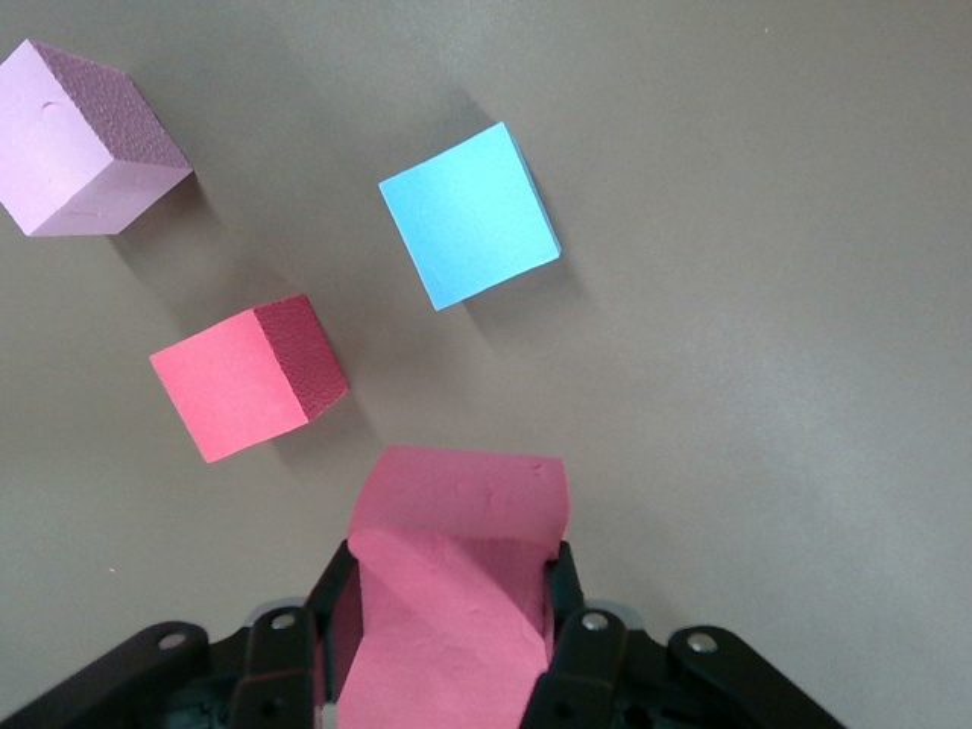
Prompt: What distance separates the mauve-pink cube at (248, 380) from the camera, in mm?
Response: About 278 mm.

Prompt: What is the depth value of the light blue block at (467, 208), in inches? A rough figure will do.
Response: About 10 in.

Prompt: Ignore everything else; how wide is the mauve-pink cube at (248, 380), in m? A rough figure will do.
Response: About 0.08 m.

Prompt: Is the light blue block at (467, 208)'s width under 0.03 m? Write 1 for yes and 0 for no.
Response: 0

